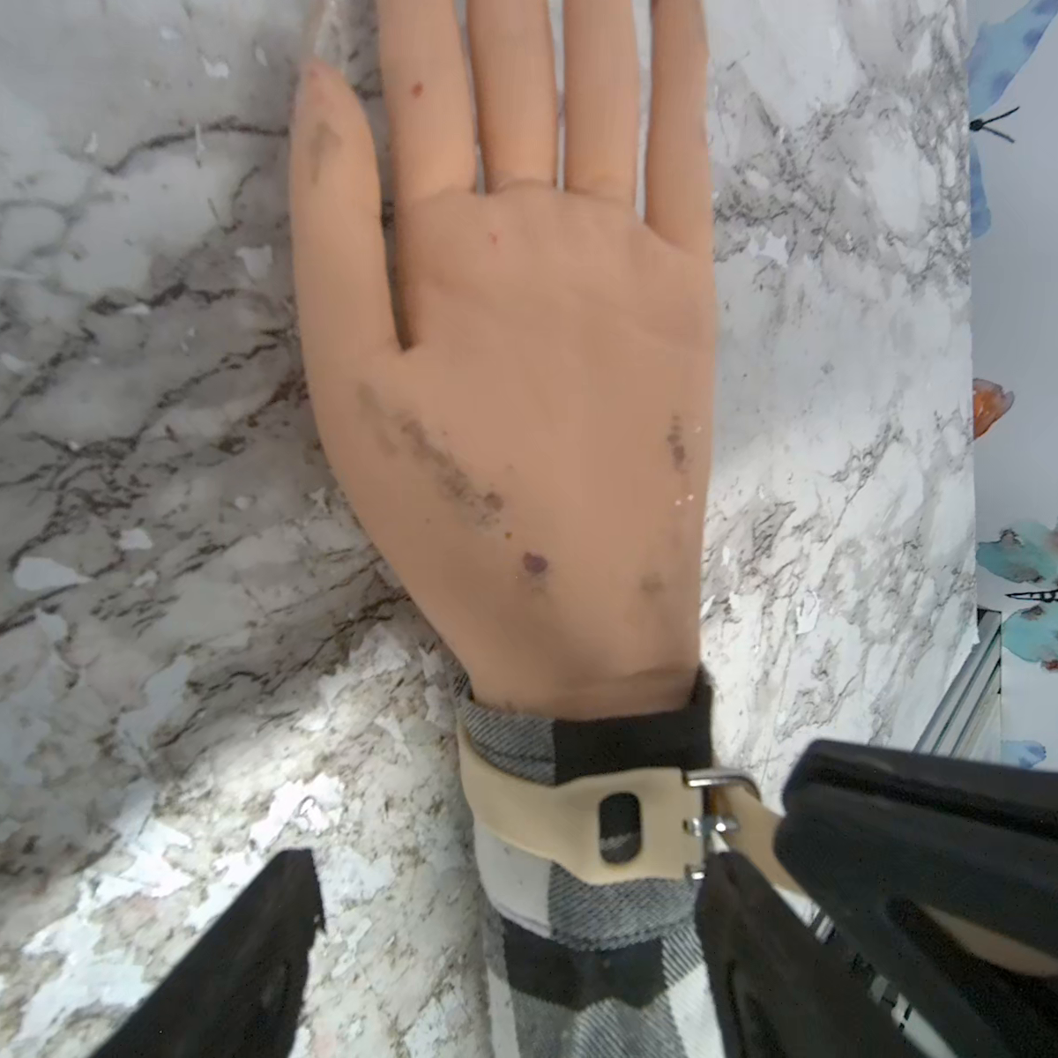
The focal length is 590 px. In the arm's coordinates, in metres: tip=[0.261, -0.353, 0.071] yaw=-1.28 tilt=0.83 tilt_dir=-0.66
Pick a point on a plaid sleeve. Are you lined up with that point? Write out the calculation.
Plaid sleeve: at (593, 953)
Going straight down, the gripper lands at: (342, 766)
Error right in the picture ≈ 0.040 m
Error up in the picture ≈ -0.038 m
Picture right, in the arm's axes = (cos(yaw), sin(yaw)) = (cos(-1.28), sin(-1.28)) = (0.287, -0.958)
Picture up, in the arm's axes = (-sin(yaw), cos(yaw)) = (0.958, 0.287)
Move = error right × picture right + error up × picture up = 0.040 × (0.287, -0.958) + (-0.038) × (0.958, 0.287) = (-0.025, -0.049) m
Goal = tip + move = (0.261, -0.353) + (-0.025, -0.049) = (0.236, -0.402) m
Distance to move = √((-0.025)² + (-0.049)²) = 0.055 m
Lined up (within 0.02 m)? 0.055 ≥ 0.02, so no
